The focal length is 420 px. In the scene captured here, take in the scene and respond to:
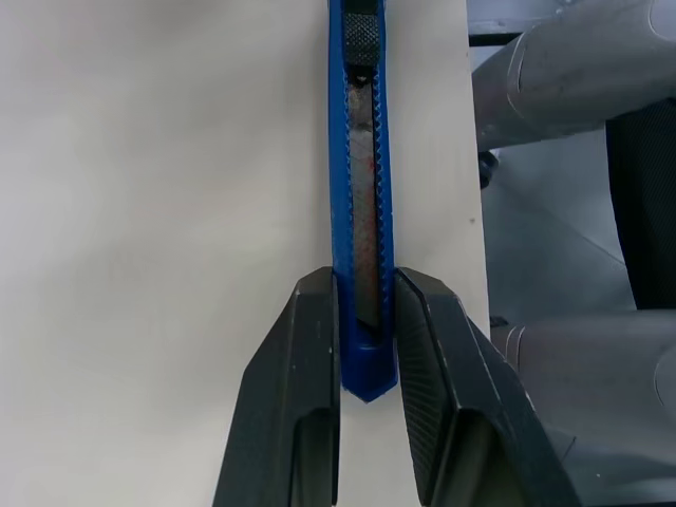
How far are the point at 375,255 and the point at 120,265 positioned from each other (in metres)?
0.065

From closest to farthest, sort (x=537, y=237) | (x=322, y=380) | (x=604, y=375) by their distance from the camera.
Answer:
1. (x=322, y=380)
2. (x=604, y=375)
3. (x=537, y=237)

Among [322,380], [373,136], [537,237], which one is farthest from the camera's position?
[537,237]

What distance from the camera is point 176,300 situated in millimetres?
105

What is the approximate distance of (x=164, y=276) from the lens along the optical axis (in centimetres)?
10.5

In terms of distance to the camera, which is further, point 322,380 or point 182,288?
point 182,288

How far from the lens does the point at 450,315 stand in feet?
0.237

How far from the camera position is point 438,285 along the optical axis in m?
0.084

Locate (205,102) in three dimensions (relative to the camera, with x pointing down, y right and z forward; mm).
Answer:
(-41, -35, 110)

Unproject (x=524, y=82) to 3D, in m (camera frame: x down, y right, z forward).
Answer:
(-0.145, 0.157, 0.344)

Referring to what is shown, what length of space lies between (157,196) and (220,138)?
0.073ft

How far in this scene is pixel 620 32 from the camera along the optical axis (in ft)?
0.898

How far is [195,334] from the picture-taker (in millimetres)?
103

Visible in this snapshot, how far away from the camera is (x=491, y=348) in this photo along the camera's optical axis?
2.65 inches

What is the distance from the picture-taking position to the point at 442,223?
10.8cm

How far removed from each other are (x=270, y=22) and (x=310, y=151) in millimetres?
39

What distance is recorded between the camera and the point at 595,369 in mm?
280

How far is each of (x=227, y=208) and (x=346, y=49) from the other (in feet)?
0.161

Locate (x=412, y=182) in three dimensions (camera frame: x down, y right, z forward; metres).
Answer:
(-0.019, 0.020, 0.109)

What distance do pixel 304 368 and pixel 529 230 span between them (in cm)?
85.8

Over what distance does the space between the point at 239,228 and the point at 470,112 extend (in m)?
0.069

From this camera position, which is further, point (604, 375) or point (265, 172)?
point (604, 375)

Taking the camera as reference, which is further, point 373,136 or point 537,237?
point 537,237
